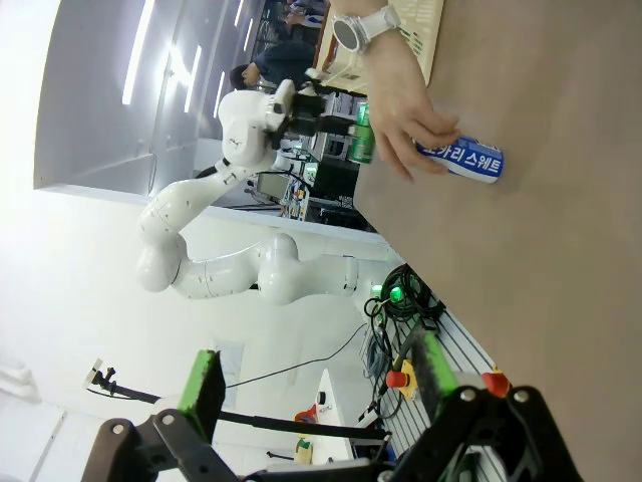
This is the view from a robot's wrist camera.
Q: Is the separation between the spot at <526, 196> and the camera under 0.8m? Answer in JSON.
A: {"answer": true}
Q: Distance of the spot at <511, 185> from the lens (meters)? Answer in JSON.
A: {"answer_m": 0.407}
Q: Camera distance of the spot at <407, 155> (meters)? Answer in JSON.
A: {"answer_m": 0.412}
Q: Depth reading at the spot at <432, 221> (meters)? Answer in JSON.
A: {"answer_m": 0.601}
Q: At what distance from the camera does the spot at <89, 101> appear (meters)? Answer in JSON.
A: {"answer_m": 2.029}
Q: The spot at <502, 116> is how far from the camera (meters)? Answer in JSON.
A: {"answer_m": 0.431}
